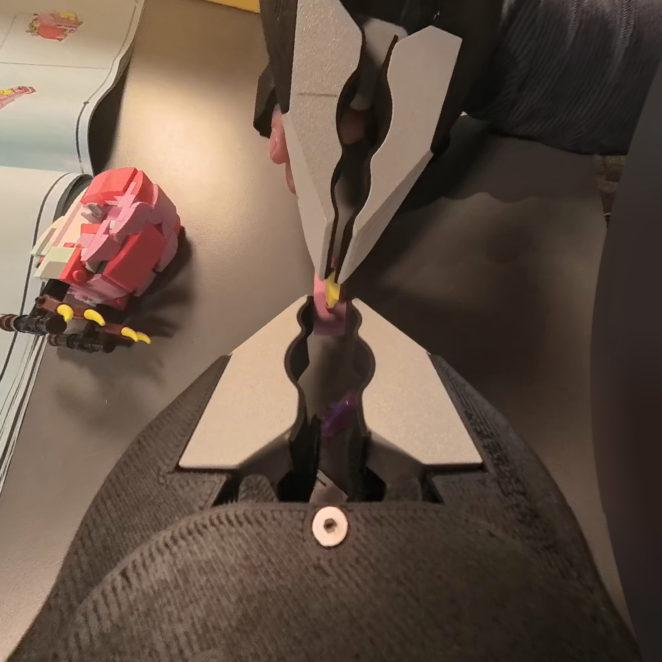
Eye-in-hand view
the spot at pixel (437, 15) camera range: 0.110 m
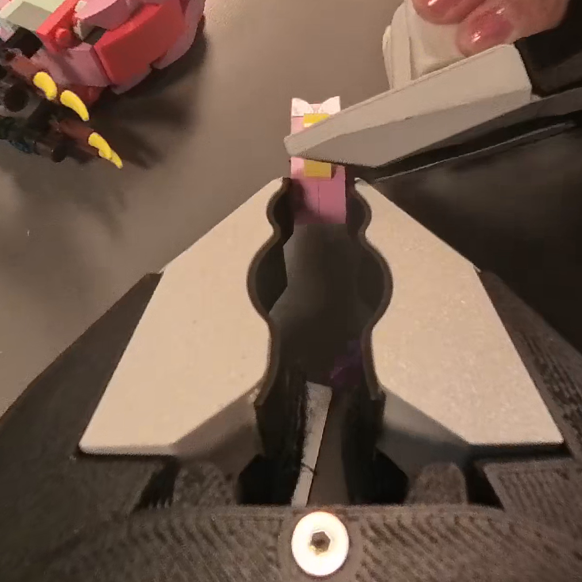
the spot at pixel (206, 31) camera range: 0.173 m
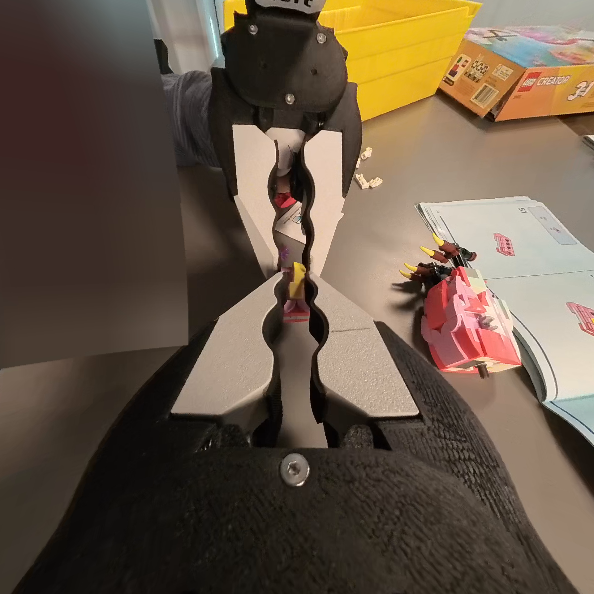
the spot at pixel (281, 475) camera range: 0.050 m
